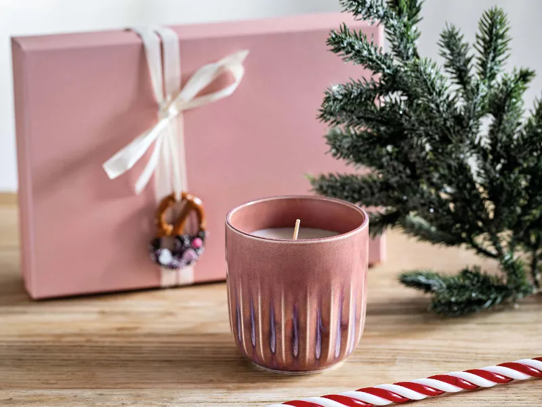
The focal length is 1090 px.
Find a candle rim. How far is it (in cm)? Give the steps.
Position in the image: (299, 241)
Endpoints: (225, 219), (368, 220)
Size in pixels = √((368 − 225)² + (220 − 219)²) = 143 px
Actual size ≈ 8.3 cm
Depth = focal length × actual size / size in pixels = 1090 × 8.3 / 143 = 63.3 cm
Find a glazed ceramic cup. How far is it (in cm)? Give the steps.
Position in the image: (296, 283)
Endpoints: (295, 372), (299, 196)
Size in pixels = √((299 − 295)² + (372 − 196)²) = 176 px
Actual size ≈ 10.2 cm
Depth = focal length × actual size / size in pixels = 1090 × 10.2 / 176 = 63.2 cm
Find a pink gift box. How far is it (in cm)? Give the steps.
Position in the image: (120, 106)
Endpoints: (20, 207), (381, 41)
Size in pixels = √((381 − 20)² + (207 − 41)²) = 397 px
Actual size ≈ 27.1 cm
Depth = focal length × actual size / size in pixels = 1090 × 27.1 / 397 = 74.4 cm
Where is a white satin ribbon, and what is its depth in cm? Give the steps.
Position in the image: (170, 122)
Endpoints: (162, 285), (176, 34)
Size in pixels = √((176 − 162)² + (285 − 34)²) = 251 px
Actual size ≈ 16.9 cm
Depth = focal length × actual size / size in pixels = 1090 × 16.9 / 251 = 73.4 cm
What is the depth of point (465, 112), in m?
0.684
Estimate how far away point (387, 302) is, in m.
0.747
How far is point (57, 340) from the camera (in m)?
0.698
